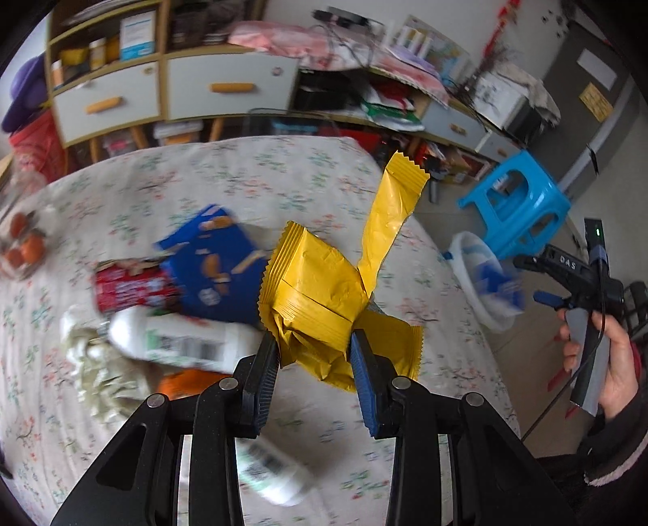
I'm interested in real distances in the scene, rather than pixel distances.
How far are the spot at pixel <473, 391> and the spot at pixel <446, 138> from each other? Reply in plain English.

~113.5 cm

How far are the spot at pixel <236, 192> and the spot at pixel <528, 222> from each other? Reply in plain English.

~104.3 cm

How far are the spot at pixel <291, 448> and the spot at pixel <446, 411> from each other? Reply in plain English.

~15.5 cm

Identify the one closer to the camera: the spot at pixel <446, 138> or the spot at pixel <291, 448>. Reply in plain English.

The spot at pixel <291, 448> is nearer the lens.

